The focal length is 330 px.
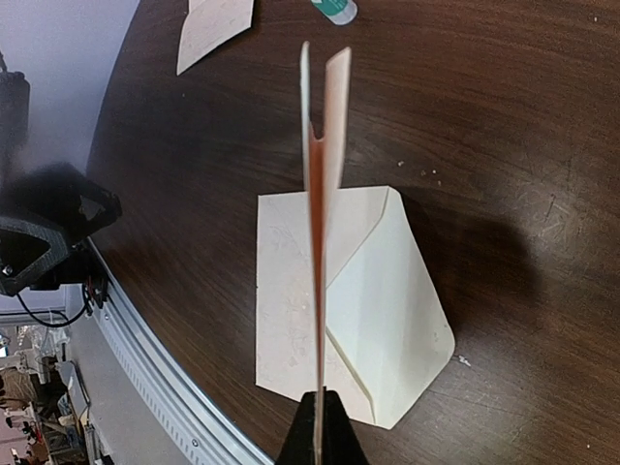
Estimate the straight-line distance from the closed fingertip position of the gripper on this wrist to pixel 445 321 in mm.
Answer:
109

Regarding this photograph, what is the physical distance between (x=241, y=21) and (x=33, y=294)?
792 millimetres

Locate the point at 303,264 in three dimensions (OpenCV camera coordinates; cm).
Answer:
(-0.8, 2.5, 23.3)

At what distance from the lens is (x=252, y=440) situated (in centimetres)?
26.4

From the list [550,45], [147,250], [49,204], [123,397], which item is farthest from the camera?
[123,397]

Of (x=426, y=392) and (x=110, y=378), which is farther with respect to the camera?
(x=110, y=378)

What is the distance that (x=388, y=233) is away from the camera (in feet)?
0.646

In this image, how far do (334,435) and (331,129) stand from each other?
0.619 ft

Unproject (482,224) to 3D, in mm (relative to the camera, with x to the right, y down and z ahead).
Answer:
(93, -3, 165)

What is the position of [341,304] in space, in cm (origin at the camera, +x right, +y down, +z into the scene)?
(1.8, 4.9, 21.4)

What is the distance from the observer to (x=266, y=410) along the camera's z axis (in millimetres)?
253

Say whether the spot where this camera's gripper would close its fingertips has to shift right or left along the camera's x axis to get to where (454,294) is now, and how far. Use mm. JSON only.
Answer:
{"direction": "right", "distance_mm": 78}

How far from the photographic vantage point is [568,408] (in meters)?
0.127

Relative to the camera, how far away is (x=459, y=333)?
16.9 cm

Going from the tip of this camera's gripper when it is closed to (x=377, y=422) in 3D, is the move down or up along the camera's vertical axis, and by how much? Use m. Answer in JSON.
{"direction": "down", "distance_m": 0.076}

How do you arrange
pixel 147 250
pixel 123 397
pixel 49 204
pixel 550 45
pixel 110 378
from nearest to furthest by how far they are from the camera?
pixel 550 45
pixel 49 204
pixel 147 250
pixel 123 397
pixel 110 378

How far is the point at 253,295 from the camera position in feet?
0.864

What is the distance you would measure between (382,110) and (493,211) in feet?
0.313

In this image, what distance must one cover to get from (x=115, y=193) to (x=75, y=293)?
332mm

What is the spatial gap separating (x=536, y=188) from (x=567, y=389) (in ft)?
0.374

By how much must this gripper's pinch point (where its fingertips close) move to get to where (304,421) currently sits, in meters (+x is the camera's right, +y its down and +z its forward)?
(-0.004, -0.007, -0.020)

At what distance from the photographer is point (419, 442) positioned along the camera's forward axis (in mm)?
176

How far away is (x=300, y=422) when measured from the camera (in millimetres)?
72

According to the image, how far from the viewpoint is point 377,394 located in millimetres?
195

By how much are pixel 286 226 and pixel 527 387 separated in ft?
0.642

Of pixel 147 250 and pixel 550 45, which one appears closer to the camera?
pixel 550 45
